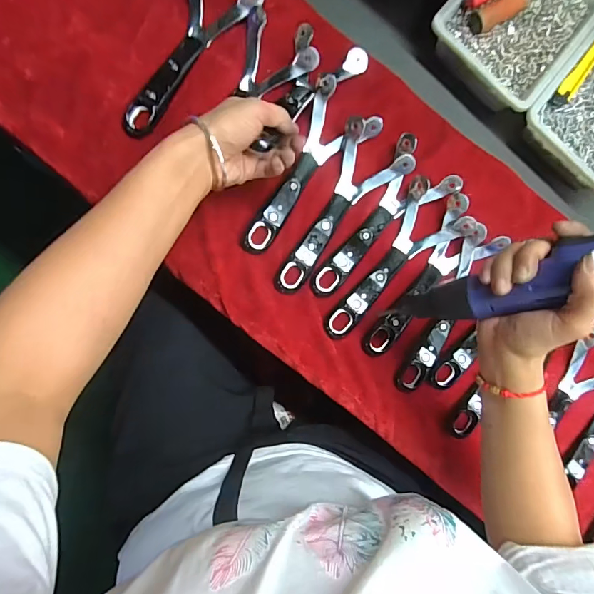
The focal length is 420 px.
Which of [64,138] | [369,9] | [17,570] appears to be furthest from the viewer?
[369,9]

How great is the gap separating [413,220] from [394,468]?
30.2 centimetres

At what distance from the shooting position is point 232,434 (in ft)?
1.703

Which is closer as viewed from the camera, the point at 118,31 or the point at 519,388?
the point at 519,388

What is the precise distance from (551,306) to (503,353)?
2.19 inches

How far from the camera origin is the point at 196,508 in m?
0.412

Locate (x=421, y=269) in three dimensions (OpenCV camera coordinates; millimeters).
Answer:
(144, -31, 477)

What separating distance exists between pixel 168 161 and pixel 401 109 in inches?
11.40

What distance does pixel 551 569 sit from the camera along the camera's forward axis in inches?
11.86

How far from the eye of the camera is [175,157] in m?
0.331

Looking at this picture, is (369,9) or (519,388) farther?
(369,9)

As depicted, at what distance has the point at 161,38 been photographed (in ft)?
1.507

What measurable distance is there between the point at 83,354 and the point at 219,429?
0.256 metres

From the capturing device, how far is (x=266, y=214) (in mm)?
448

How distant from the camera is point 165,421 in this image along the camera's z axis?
485 mm

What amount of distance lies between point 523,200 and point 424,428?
0.293 m

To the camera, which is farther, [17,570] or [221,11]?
[221,11]

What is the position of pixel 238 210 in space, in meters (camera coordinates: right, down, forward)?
(-0.061, -0.093, 0.455)

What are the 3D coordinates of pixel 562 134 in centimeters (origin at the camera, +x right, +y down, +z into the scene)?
(32.2, -19.7, 48.7)

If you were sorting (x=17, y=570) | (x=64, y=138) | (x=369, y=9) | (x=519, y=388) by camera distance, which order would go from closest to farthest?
(x=17, y=570)
(x=519, y=388)
(x=64, y=138)
(x=369, y=9)

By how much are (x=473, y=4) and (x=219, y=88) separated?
0.296 meters

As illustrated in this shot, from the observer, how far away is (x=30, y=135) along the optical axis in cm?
44.3

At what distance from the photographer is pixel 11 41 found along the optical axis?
17.60 inches
